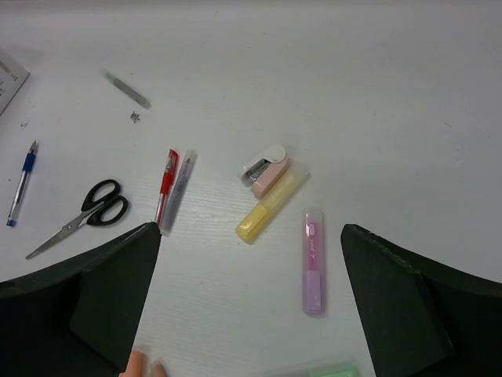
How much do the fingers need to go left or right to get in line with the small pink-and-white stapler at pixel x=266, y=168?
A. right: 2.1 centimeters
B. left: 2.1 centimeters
A
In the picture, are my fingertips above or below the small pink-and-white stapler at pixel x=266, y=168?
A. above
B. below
B
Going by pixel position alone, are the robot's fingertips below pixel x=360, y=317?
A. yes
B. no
B
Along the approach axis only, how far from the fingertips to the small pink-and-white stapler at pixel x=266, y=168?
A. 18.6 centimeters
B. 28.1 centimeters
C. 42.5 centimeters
A
